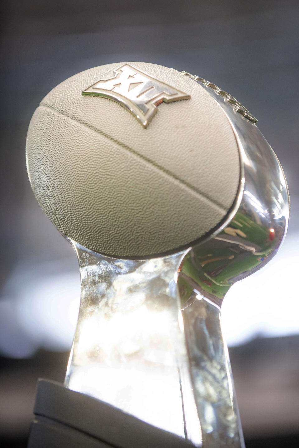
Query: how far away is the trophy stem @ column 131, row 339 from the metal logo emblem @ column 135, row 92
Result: ~21.7 cm
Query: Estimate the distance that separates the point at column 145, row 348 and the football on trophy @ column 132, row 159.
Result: ~16.4 cm
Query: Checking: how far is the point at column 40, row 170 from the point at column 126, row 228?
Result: ~10.3 cm
